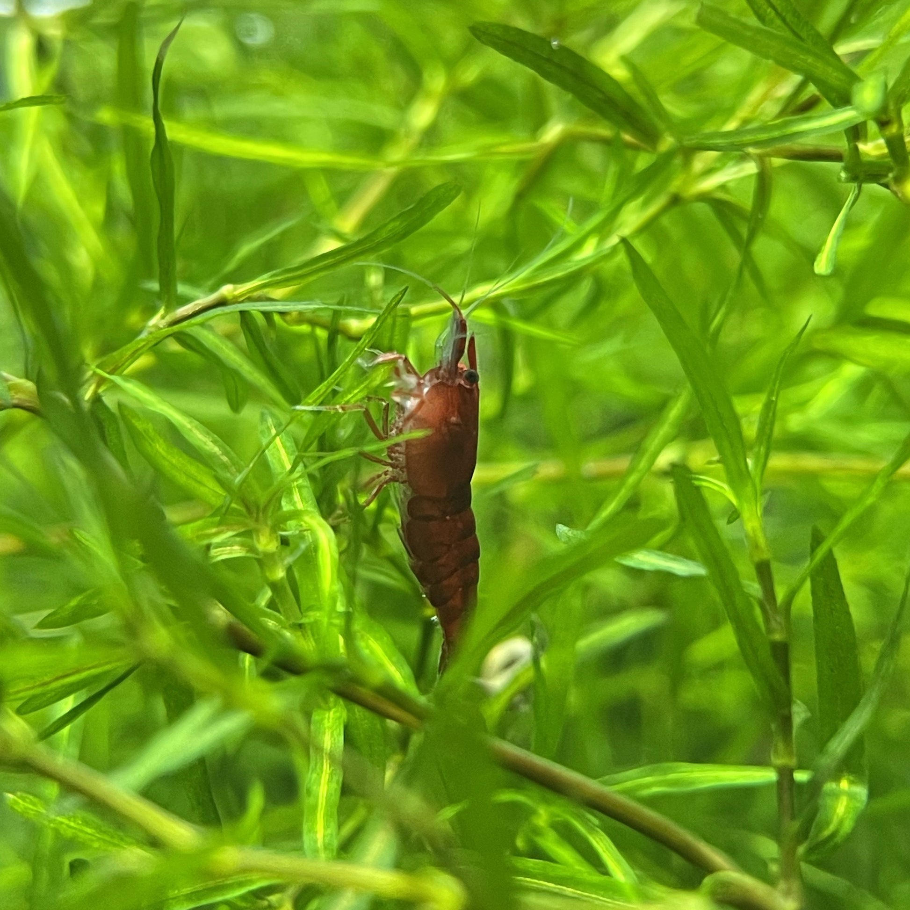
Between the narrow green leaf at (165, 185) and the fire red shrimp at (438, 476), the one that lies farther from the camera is the fire red shrimp.
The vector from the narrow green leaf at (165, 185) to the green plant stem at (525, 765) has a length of 0.04 m.
